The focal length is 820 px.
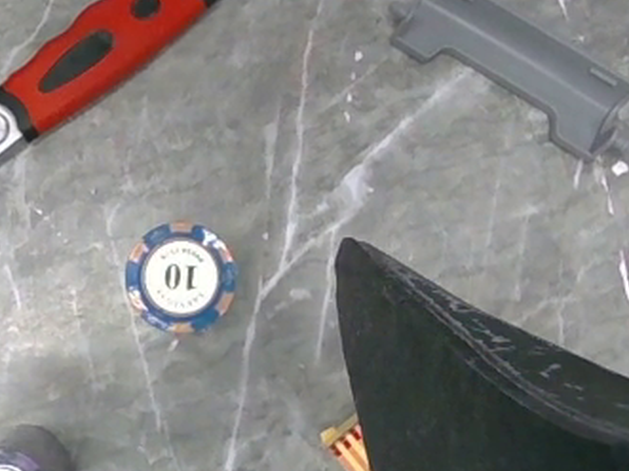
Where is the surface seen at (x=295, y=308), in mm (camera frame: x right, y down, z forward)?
(-10, 31, 369)

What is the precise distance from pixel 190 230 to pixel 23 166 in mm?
105

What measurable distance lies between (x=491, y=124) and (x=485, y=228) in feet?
0.16

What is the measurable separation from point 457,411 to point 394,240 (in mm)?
284

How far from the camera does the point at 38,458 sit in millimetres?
298

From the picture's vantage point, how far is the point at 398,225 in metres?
0.38

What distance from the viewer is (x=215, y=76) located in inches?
14.76

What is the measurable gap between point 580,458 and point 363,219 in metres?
0.31

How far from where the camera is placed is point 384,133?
1.266 ft

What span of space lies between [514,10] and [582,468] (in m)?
0.35

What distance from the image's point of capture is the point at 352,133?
383 millimetres

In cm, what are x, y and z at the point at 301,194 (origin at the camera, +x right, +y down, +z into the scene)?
(-0.8, -1.9, 37.6)

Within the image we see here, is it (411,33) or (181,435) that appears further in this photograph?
(411,33)

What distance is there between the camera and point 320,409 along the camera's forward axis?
367 millimetres

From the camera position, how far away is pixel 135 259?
0.29 meters

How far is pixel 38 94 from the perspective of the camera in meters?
0.34

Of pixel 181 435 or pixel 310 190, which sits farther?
pixel 310 190

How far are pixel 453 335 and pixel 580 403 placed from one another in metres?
0.02

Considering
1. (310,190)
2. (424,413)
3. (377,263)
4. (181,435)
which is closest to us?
(424,413)

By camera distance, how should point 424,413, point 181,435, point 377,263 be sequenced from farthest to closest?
point 181,435 → point 377,263 → point 424,413

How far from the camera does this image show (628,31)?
0.41m

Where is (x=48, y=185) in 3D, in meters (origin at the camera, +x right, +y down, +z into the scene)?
(-0.120, -0.022, 0.355)

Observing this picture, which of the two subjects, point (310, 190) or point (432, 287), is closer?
point (432, 287)
